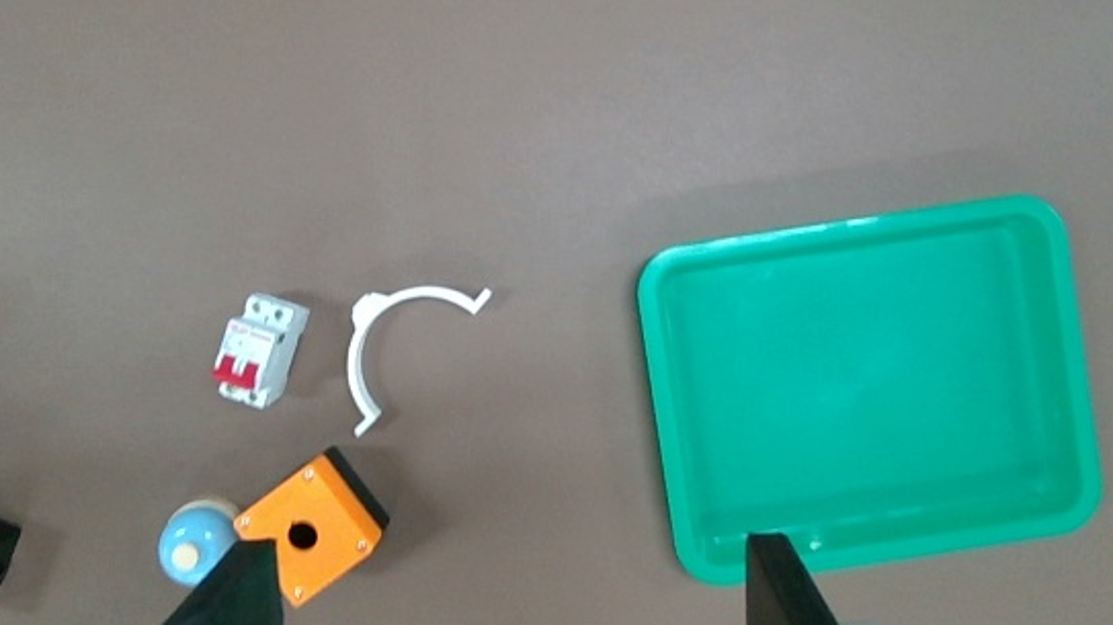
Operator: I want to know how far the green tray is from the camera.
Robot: Looks like 62.9 cm.
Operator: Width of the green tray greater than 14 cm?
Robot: Yes.
